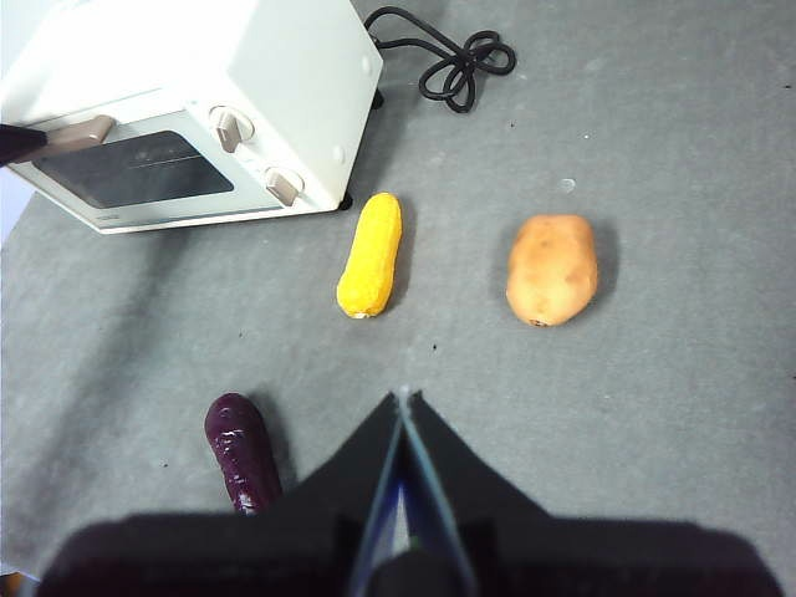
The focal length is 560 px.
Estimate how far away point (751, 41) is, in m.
0.477
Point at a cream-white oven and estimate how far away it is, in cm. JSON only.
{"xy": [212, 100], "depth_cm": 44.3}
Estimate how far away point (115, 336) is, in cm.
64.3
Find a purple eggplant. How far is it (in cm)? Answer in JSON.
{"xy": [240, 450], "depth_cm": 45.0}
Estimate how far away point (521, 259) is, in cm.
40.9
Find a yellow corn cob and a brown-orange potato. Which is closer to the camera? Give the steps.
Yellow corn cob: at (370, 255), depth ≈ 49.1 cm
Brown-orange potato: at (552, 268), depth ≈ 39.2 cm
Compare the depths: 39.2 < 49.1
Closer to the camera: brown-orange potato
